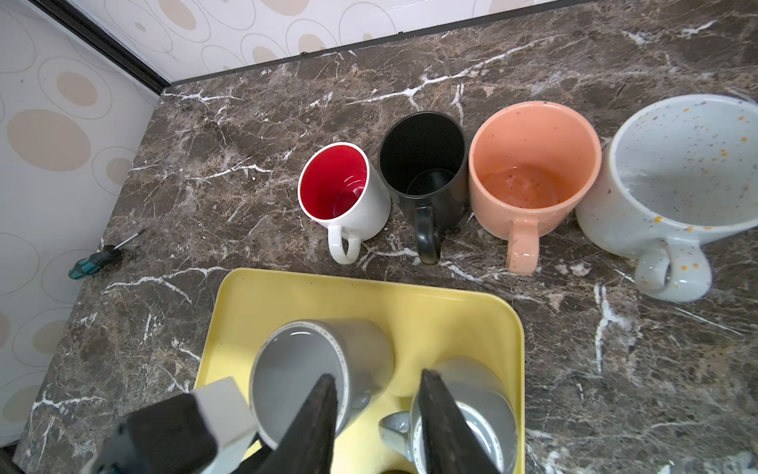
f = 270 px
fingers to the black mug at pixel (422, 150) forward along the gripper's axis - 0.232 m.
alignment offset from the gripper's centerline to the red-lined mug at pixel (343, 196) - Left: 0.041 m, then down: 0.024 m.
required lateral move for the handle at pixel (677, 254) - Right.
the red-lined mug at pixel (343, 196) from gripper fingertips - 0.266 m.
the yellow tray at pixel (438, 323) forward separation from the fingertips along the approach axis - 0.145 m.
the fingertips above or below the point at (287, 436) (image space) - Above.
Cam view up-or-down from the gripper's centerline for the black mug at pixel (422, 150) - Up.
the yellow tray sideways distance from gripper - Right: 0.065 m.
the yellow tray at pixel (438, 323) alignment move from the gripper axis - Right: 0.065 m, then down: 0.113 m.
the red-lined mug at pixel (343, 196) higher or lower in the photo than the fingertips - Higher.
